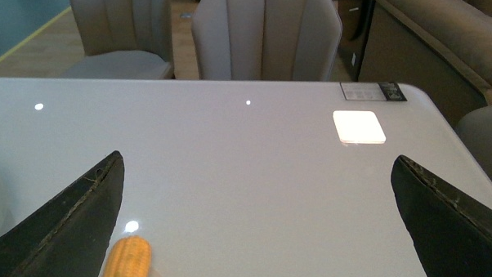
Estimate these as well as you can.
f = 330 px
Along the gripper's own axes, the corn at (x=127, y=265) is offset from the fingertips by 5.0 in to the left, 11.3 in down and 5.7 in forward.
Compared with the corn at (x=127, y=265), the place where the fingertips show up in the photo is higher.
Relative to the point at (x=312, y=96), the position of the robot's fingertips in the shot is lower.
